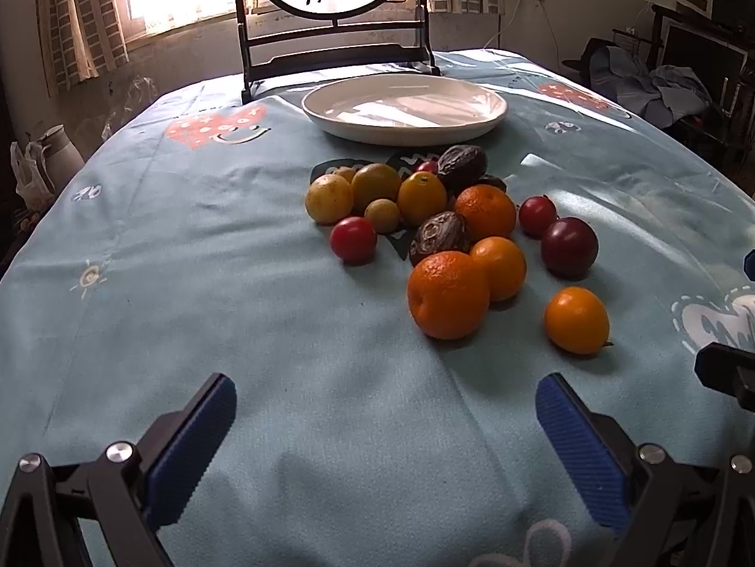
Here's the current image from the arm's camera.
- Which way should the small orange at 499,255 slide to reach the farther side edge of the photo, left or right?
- left
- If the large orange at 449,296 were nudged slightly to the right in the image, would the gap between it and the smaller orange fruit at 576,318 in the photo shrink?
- yes
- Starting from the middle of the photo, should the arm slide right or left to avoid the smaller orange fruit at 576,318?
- left
